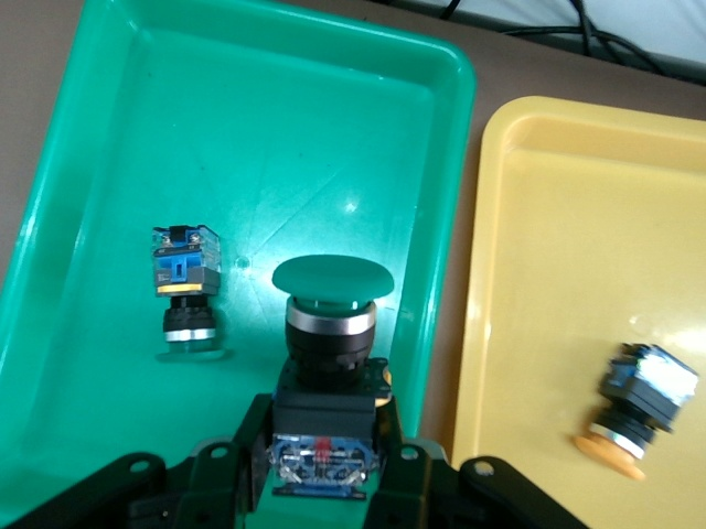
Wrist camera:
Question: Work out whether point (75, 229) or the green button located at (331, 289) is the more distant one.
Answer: point (75, 229)

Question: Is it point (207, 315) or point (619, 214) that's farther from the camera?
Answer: point (619, 214)

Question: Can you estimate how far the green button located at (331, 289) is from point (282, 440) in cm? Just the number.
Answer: 5.2

